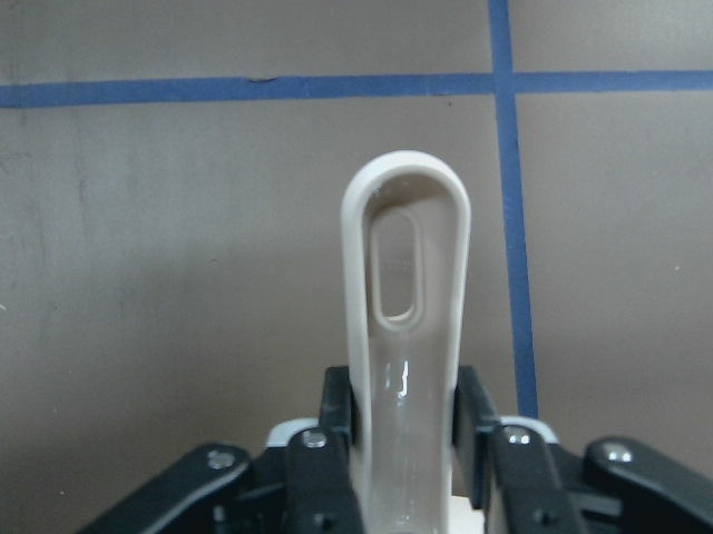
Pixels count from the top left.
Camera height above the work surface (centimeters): 23
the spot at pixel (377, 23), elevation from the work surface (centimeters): 0
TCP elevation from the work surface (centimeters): 7
